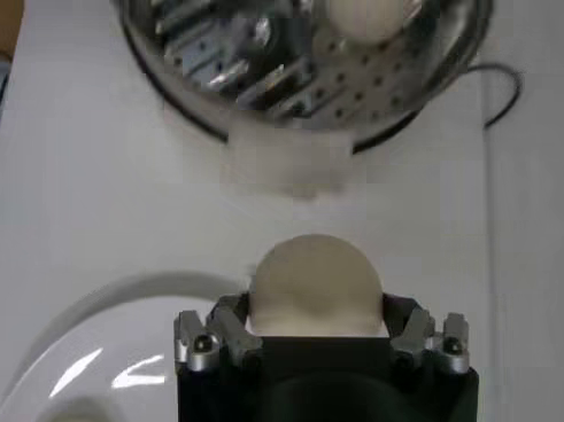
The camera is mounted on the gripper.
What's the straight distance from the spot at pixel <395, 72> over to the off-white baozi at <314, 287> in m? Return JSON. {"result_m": 0.219}
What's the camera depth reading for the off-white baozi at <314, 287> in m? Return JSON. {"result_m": 0.226}
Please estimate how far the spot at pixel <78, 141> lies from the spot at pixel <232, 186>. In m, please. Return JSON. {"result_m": 0.179}
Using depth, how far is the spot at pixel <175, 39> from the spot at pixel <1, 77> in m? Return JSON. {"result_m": 0.926}
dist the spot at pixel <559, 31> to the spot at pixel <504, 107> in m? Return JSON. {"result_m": 0.180}
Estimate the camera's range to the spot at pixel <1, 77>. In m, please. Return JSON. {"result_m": 0.972}
